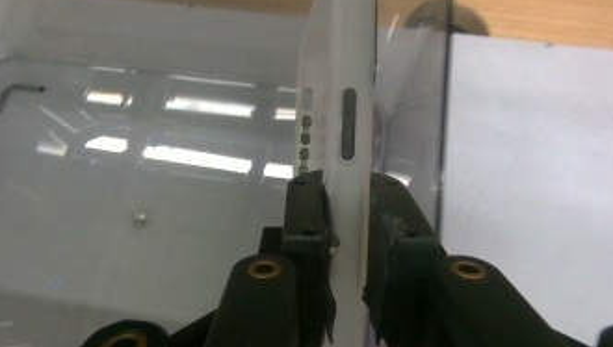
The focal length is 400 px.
Operator: At what distance from the camera does the thin white flat slab near [340, 102] appear (cm)?
Robot: The thin white flat slab near [340, 102] lies at roughly 8.7 centimeters from the camera.
Operator: From where the camera is, is the spot at [277, 266] the more distant one compared to the spot at [236, 12]? Return a boolean.
Robot: false
Operator: How much distance separates the camera from the spot at [253, 320] (cm)?
Robot: The distance from the camera to the spot at [253, 320] comes out to 6.0 centimeters.
